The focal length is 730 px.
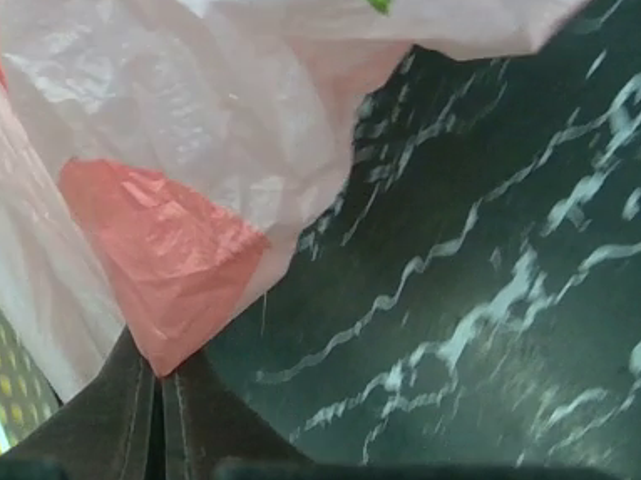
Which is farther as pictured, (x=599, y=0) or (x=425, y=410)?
(x=599, y=0)

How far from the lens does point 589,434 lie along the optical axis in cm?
34.5

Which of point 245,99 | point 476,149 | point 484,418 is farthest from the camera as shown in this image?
point 476,149

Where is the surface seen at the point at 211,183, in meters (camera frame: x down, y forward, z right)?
(-0.009, 0.110, -0.017)

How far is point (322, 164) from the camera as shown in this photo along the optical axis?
0.364ft

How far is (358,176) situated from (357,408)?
0.378ft

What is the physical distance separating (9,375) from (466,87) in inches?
10.48

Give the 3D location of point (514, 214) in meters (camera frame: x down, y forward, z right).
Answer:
(-0.012, 0.367, 0.088)

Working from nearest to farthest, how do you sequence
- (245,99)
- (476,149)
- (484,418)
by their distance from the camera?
(245,99), (484,418), (476,149)

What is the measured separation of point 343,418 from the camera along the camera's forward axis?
1.176 feet

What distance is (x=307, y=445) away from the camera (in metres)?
0.36

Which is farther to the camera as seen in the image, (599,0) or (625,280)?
(599,0)

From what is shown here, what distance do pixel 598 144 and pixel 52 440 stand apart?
335 mm

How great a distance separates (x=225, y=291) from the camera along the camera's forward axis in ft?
0.36

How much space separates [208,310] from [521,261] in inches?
10.82

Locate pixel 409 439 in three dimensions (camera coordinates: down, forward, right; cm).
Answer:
(9.3, 35.3, 3.9)

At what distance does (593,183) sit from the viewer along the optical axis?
0.36 meters

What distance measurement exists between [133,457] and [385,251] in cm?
29.8

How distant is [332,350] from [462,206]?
9.4 centimetres

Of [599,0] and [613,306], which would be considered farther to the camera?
[599,0]

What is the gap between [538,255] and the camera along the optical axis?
362 millimetres

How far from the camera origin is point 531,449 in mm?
347

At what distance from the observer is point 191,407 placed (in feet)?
0.31
